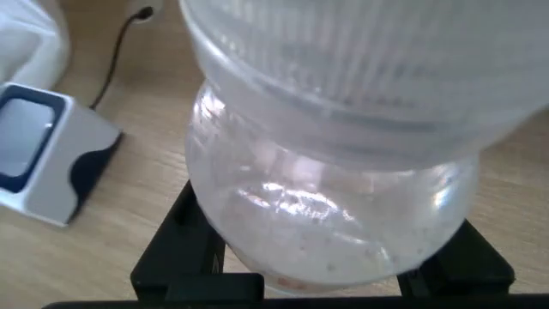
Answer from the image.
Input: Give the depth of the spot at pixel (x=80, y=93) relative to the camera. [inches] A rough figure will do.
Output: The camera is 14 in from the spot at pixel (x=80, y=93).
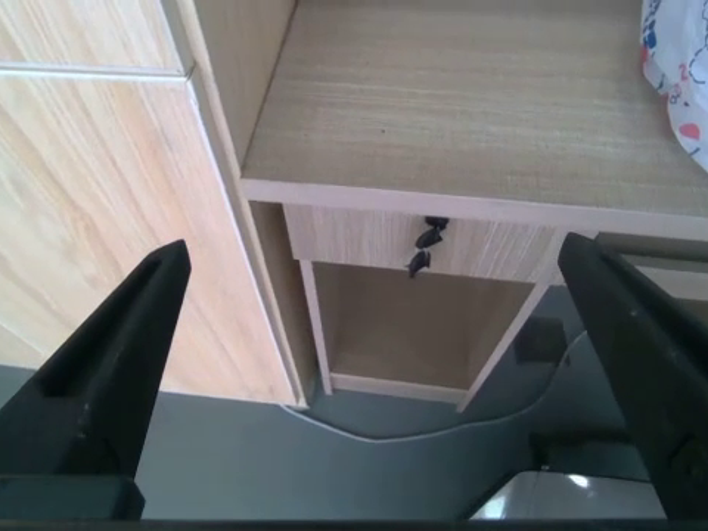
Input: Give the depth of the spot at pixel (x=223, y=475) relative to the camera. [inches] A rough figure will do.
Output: The camera is 37 in from the spot at pixel (x=223, y=475).
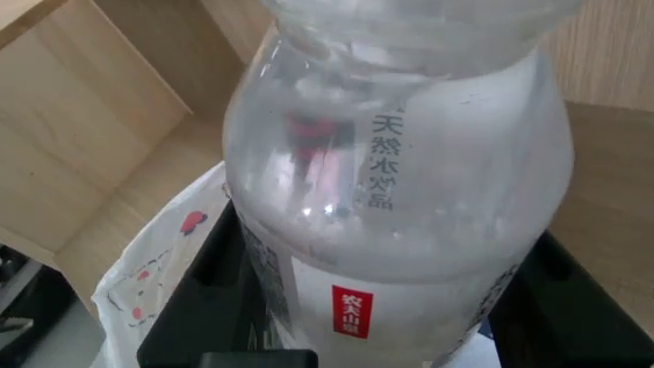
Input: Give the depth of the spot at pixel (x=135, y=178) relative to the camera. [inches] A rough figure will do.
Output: The camera is 26 in from the spot at pixel (x=135, y=178).
